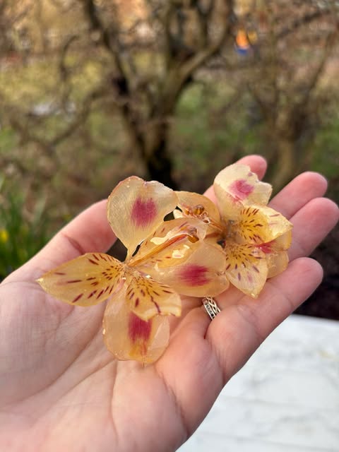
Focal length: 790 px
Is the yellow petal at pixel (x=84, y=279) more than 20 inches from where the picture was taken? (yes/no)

No

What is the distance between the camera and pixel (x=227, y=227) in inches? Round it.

Looks like 13 inches.

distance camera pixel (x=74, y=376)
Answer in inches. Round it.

About 12 inches from the camera.

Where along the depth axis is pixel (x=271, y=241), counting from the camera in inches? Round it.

Its depth is about 12 inches.

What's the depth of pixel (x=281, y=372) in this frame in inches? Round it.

16 inches from the camera.

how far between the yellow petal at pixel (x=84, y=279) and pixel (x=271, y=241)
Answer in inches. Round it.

3 inches

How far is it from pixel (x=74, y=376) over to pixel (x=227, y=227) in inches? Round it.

Somewhere around 3 inches.

